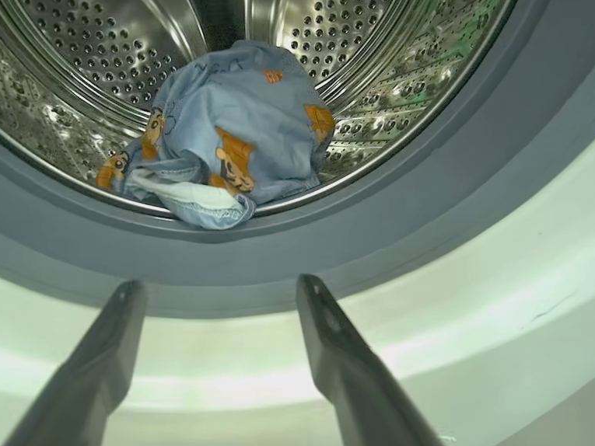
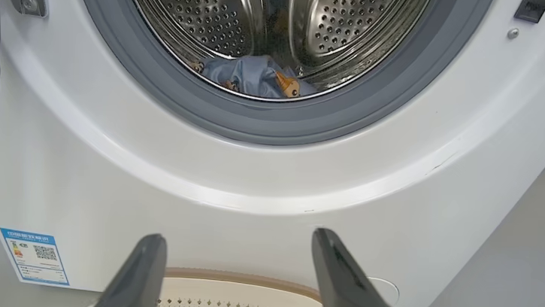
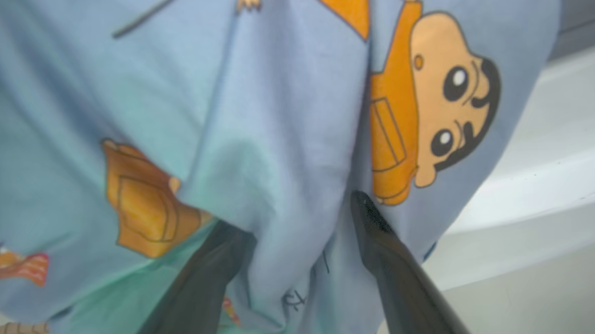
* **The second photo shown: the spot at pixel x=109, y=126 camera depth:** 36.2 centimetres
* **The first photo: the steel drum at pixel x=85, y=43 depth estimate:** 42.8 centimetres
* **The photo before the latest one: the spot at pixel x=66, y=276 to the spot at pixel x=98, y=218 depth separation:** 6.4 centimetres
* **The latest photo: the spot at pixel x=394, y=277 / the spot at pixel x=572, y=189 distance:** 11.0 centimetres
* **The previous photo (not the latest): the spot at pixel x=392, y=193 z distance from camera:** 39.7 centimetres
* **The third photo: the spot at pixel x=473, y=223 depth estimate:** 12.3 centimetres
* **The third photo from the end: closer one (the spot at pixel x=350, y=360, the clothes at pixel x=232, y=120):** The spot at pixel x=350, y=360
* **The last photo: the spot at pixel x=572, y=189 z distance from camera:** 10.6 centimetres
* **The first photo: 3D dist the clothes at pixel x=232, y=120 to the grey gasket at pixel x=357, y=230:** 10.6 centimetres
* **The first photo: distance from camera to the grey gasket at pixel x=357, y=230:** 23.0 centimetres
